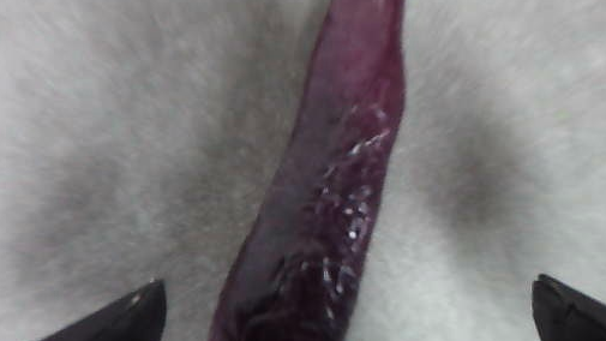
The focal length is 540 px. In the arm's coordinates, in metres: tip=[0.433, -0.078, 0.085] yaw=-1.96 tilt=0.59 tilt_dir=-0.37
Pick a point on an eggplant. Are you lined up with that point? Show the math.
Eggplant: pixel (319, 209)
Spot straight below the gripper: (353, 300)
Gap right in the image ≈ -0.010 m
Gap up in the image ≈ 0.027 m
Image right, in the arm's axes = (cos(yaw), sin(yaw)) = (cos(-1.96), sin(-1.96)) = (-0.379, -0.925)
Image up, in the arm's axes = (-sin(yaw), cos(yaw)) = (0.925, -0.379)
Move = gap right × image right + gap up × image up = -0.010 × (-0.379, -0.925) + 0.027 × (0.925, -0.379) = (0.029, -0.001) m
Target = tip + move = (0.433, -0.078) + (0.029, -0.001) = (0.462, -0.079) m
Distance to move = √(0.029² + (-0.001)²) = 0.029 m
Lined up (within 0.02 m)? 0.029 ≥ 0.02, so no
